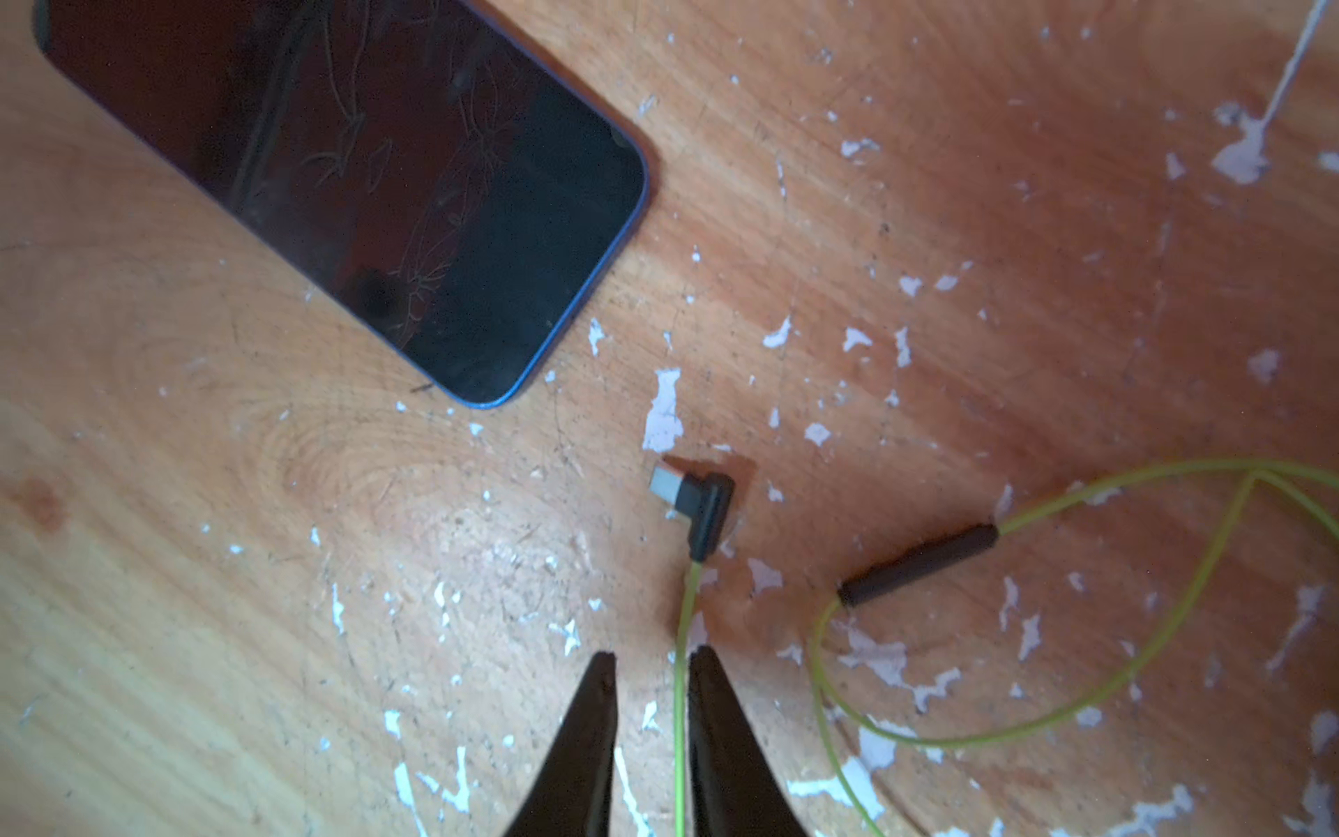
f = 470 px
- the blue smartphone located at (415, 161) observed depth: 11.5 cm
